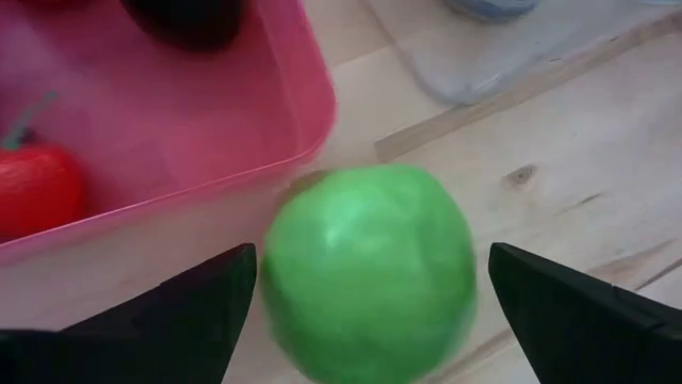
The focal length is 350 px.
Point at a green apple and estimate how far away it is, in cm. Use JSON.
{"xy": [367, 271], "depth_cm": 10.0}
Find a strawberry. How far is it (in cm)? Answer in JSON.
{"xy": [38, 192], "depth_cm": 13.5}
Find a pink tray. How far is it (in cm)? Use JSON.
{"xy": [160, 127], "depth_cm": 16.4}
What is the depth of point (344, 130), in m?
0.175
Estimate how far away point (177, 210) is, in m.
0.162
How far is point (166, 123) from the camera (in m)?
0.165
